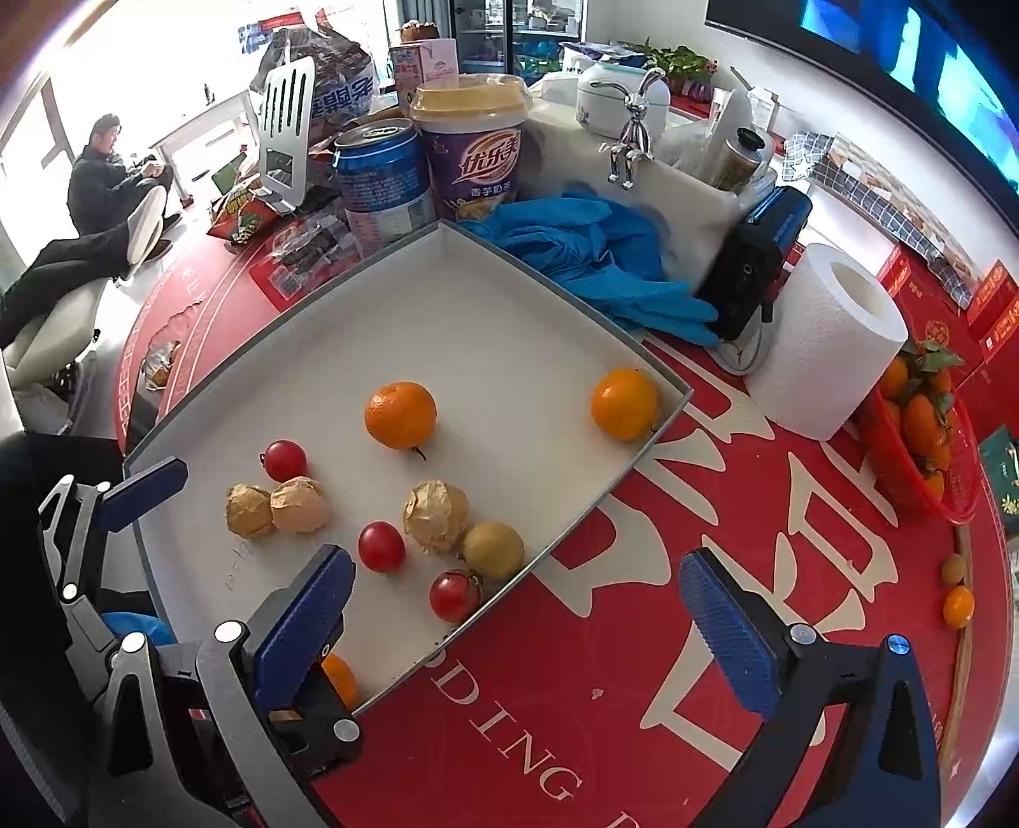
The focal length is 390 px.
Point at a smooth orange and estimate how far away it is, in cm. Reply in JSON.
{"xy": [624, 400], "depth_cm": 18.5}
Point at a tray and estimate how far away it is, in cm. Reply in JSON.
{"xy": [511, 357], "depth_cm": 23.0}
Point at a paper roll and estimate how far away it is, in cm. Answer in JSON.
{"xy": [836, 328], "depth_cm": 14.2}
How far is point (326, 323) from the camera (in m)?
0.236
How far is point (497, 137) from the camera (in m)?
0.198
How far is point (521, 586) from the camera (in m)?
0.174
